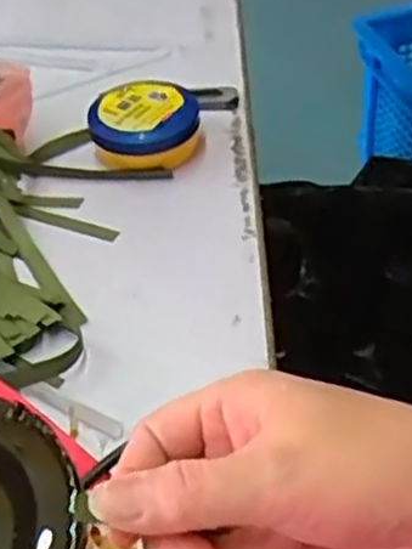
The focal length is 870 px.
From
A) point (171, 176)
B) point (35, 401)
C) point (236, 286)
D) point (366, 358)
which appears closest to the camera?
point (35, 401)

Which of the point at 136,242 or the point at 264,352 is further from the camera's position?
the point at 136,242

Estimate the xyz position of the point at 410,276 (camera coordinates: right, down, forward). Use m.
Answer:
(0.236, 0.001, 1.020)

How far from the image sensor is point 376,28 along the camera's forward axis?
1125 mm

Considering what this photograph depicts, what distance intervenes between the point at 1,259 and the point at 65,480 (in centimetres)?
22.7

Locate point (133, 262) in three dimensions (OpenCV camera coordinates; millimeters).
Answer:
(-43, -7, 505)

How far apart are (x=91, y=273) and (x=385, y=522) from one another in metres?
0.265

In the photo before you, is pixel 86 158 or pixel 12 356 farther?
pixel 86 158

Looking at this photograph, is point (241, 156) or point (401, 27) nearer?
point (241, 156)

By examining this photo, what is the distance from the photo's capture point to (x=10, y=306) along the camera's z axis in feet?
1.537

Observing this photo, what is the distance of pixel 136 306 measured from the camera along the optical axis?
48.0cm

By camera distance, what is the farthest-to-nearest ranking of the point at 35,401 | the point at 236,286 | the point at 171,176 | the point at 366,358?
the point at 366,358 → the point at 171,176 → the point at 236,286 → the point at 35,401

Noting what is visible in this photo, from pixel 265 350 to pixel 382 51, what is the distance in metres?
0.735

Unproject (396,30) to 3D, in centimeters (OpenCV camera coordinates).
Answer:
(25.2, -32.2, 114.2)

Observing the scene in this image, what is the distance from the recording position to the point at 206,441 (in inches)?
11.98

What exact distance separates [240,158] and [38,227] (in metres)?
0.141

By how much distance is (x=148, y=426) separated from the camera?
0.314 metres

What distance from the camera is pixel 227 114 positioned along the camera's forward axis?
599 millimetres

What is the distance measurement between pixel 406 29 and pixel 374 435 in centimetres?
97.1

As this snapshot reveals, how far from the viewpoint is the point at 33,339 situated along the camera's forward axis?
45.2 cm

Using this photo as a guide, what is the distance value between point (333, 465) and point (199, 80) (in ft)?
1.385

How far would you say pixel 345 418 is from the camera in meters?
0.281

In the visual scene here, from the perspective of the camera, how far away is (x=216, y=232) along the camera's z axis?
1.711 ft
